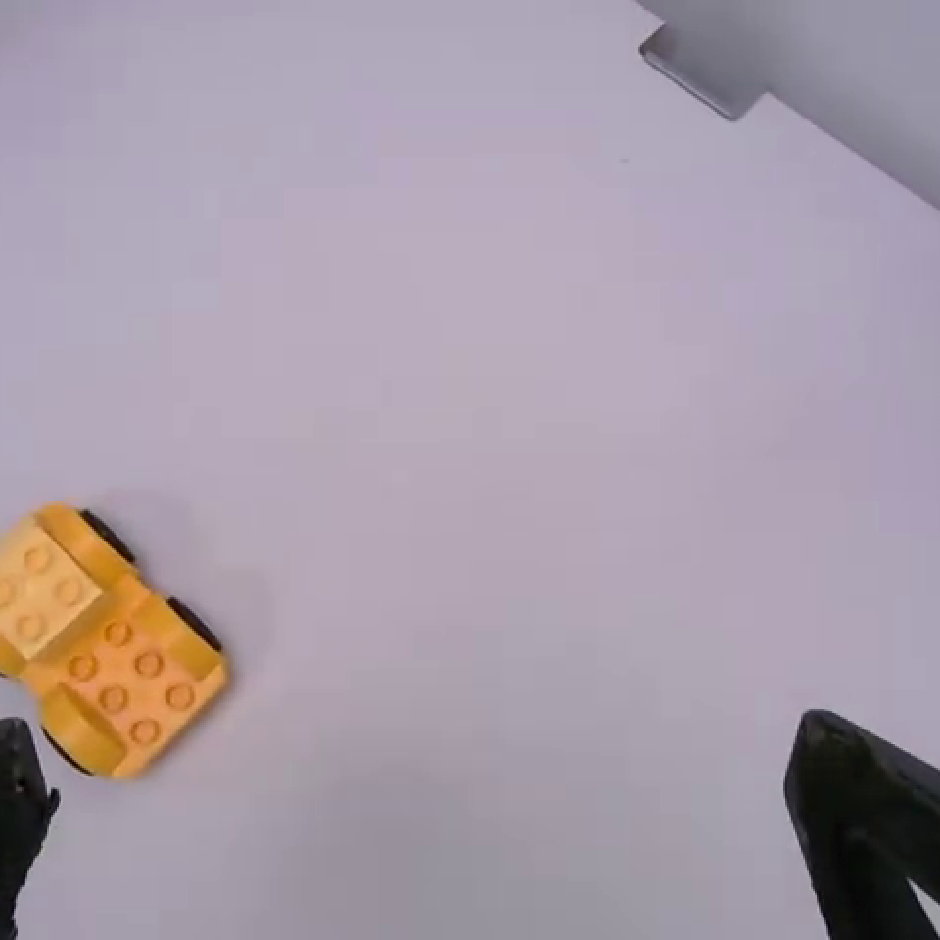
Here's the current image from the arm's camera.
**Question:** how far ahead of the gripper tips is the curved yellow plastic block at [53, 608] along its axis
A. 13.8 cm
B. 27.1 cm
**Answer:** A.

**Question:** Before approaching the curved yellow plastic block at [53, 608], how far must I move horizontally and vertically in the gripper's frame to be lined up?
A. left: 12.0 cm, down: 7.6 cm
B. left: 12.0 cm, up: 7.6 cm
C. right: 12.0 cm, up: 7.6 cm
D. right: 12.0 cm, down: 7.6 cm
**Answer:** A.

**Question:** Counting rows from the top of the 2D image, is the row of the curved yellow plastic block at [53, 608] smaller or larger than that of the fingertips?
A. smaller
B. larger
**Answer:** A.

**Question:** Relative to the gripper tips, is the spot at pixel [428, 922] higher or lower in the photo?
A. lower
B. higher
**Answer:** A.

